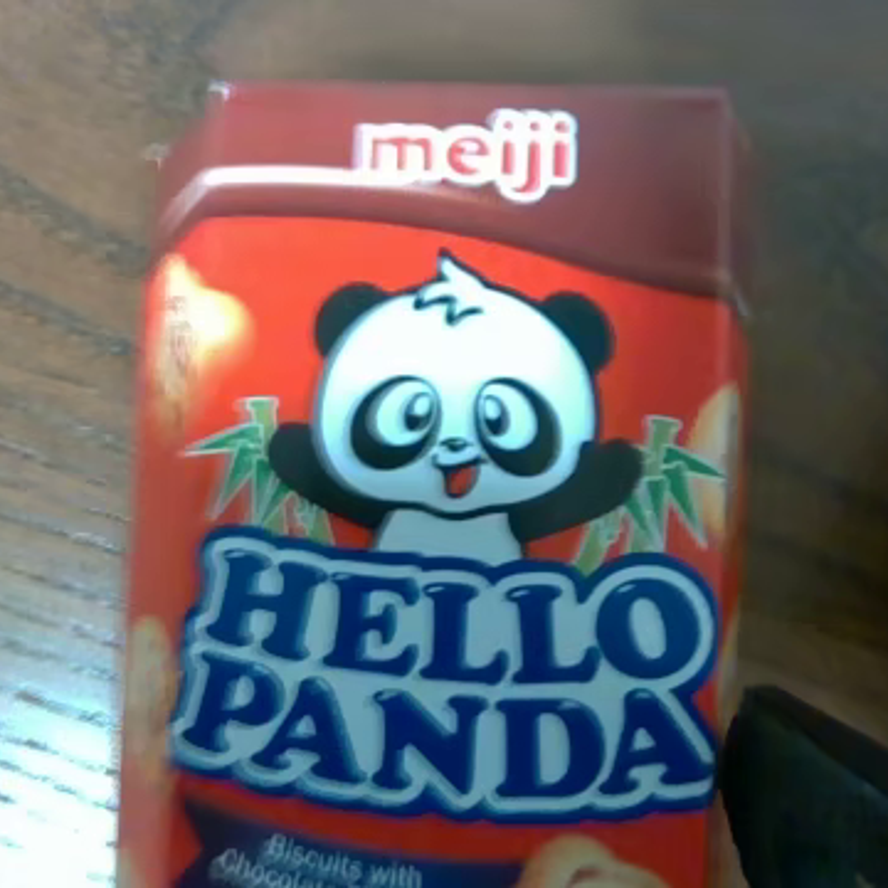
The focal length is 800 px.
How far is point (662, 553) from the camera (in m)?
0.085
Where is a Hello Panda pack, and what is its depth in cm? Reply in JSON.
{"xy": [437, 435], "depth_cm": 8.7}
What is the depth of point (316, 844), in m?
0.085
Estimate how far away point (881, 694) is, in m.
0.124
